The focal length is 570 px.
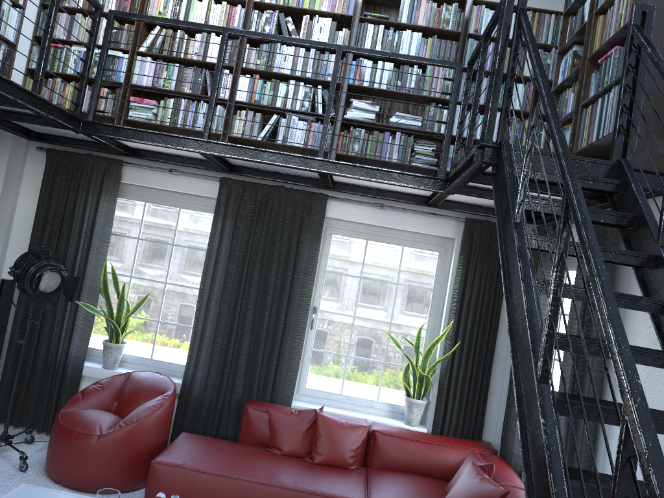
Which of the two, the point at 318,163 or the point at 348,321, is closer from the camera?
the point at 318,163

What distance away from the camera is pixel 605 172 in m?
2.76

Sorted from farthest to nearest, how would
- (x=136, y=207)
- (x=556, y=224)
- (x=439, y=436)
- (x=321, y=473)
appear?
(x=136, y=207)
(x=439, y=436)
(x=321, y=473)
(x=556, y=224)

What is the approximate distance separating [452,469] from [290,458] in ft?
3.98

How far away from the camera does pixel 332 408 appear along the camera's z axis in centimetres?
489

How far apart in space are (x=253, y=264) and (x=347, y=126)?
143cm

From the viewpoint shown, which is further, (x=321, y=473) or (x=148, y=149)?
(x=148, y=149)

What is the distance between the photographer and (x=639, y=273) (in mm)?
2378

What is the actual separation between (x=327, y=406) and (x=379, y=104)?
264cm

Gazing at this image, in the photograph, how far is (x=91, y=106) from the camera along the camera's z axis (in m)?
4.12

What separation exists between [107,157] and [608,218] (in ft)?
13.5

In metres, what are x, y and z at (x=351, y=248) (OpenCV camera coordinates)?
(0.17, 0.19, 5.04)

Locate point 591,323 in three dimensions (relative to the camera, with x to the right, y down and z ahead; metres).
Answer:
(1.44, 0.54, 3.19)

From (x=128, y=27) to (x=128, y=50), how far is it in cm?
20

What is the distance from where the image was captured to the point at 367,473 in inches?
167

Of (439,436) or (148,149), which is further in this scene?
(148,149)

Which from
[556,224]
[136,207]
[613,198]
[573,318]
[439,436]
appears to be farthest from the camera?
[136,207]

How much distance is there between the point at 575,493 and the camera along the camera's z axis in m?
1.52

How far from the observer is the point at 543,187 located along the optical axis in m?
3.41

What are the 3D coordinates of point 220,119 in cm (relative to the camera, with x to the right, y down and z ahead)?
(-92, -88, 475)

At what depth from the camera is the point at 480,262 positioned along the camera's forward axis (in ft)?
15.5

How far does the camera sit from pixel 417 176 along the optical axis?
13.0 feet

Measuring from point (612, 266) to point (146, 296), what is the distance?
3669 mm
